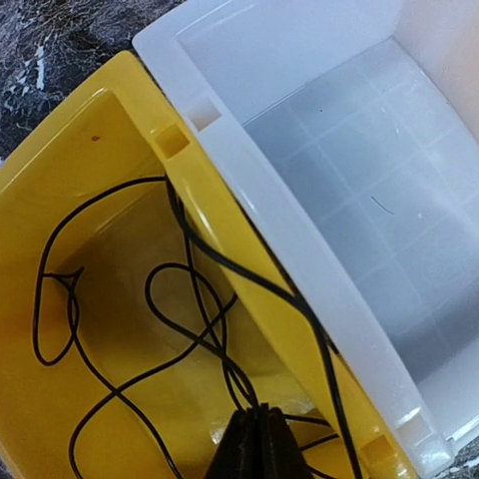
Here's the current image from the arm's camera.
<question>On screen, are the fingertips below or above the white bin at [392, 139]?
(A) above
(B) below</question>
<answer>(B)</answer>
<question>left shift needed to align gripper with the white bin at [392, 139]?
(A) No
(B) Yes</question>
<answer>(A)</answer>
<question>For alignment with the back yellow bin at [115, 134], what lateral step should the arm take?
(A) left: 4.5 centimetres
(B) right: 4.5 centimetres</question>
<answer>(A)</answer>
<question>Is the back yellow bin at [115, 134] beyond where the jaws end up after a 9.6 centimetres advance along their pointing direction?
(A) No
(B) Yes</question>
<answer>(A)</answer>
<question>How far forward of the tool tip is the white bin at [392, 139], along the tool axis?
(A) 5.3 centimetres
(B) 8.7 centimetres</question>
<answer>(B)</answer>
